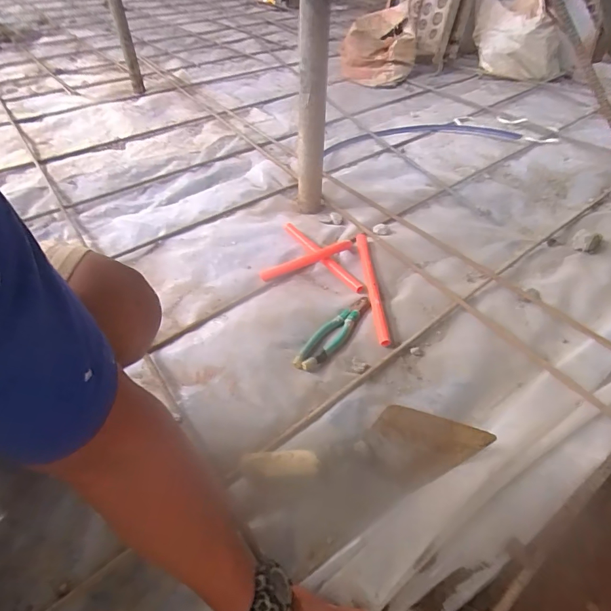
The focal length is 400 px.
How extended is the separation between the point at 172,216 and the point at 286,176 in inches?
14.40

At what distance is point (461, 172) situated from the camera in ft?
4.091

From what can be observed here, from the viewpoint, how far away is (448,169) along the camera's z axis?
126.3 centimetres

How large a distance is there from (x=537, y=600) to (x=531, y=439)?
19.3cm

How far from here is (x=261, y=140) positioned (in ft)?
4.571

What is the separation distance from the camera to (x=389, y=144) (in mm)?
1405

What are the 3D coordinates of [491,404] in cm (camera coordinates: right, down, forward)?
(30.7, 16.4, 65.9)

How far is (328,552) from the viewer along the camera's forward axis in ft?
1.634

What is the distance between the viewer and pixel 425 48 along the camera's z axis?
2057 millimetres

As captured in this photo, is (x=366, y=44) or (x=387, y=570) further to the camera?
(x=366, y=44)

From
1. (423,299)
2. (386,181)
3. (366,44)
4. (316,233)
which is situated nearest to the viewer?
(423,299)

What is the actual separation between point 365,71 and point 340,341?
162.0 cm

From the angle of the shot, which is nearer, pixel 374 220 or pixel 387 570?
pixel 387 570

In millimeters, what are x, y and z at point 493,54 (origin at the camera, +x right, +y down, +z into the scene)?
(929, -1239, 1968)

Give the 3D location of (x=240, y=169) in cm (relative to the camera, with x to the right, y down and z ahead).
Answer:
(-20.2, -42.5, 124.8)

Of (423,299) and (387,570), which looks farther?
(423,299)

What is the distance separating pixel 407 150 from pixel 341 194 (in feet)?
1.249

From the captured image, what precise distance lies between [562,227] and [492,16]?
1.544 meters

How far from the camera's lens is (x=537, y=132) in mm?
1455

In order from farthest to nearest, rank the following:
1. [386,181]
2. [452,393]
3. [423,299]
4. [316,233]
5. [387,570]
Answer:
[386,181]
[316,233]
[423,299]
[452,393]
[387,570]

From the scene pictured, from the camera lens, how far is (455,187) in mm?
1168

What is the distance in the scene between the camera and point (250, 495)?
1.773 feet

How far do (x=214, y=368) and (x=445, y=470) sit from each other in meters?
0.402
